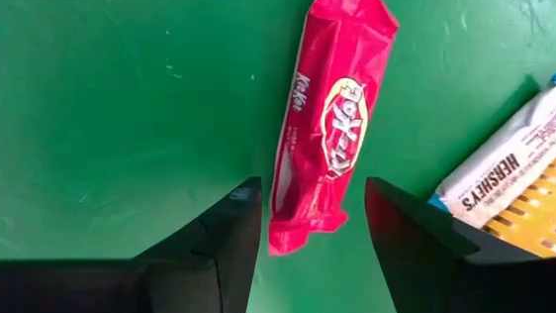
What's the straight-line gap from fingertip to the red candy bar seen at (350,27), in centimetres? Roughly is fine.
6
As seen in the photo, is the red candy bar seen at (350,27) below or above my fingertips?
above
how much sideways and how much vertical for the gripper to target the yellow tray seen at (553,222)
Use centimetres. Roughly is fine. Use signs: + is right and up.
(10, -2)
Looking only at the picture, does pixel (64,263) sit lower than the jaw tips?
yes
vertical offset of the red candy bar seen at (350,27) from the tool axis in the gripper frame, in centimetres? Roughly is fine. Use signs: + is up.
5
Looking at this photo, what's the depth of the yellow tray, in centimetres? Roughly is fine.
13
